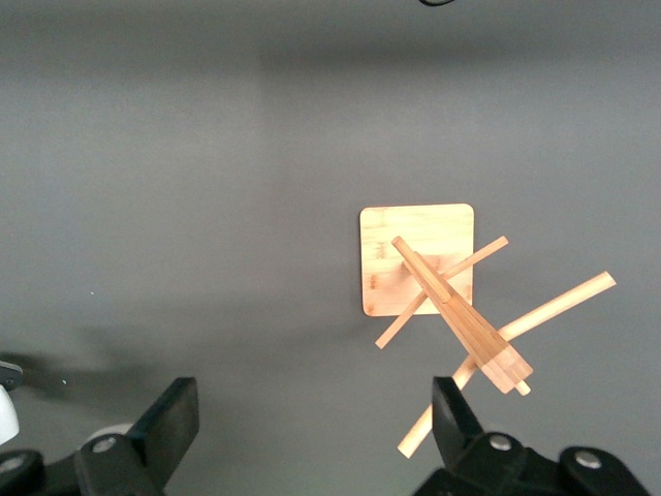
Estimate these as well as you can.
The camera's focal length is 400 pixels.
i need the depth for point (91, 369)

623 millimeters.

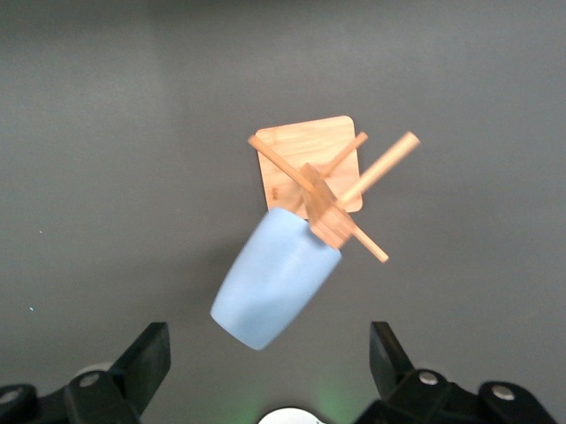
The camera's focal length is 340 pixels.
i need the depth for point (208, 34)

535 millimeters.

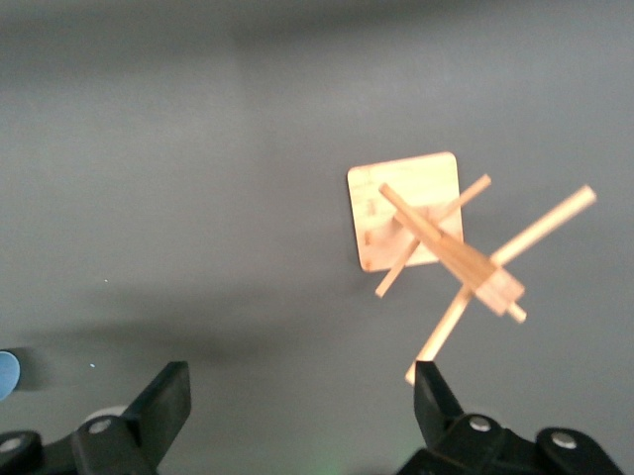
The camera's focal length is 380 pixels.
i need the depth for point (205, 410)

665 millimeters.

